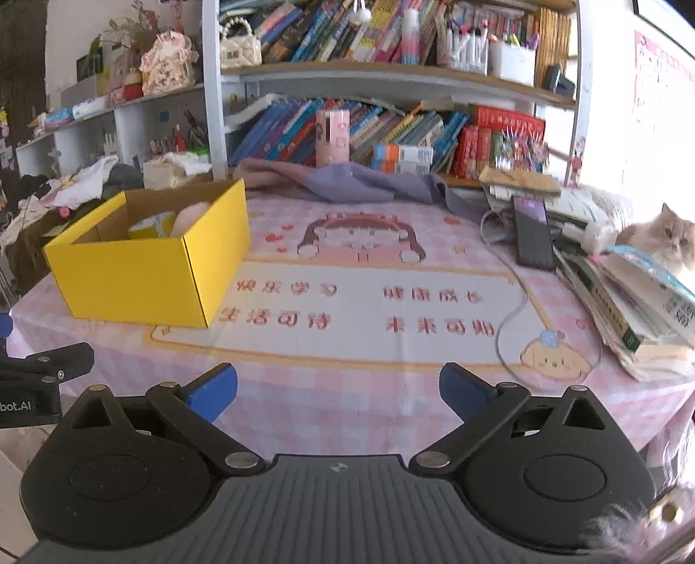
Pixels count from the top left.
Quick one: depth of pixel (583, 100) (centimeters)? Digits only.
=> 52.6
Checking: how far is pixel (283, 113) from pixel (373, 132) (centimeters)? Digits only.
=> 24.7
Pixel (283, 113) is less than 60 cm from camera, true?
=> no
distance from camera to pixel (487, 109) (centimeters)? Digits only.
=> 70.4
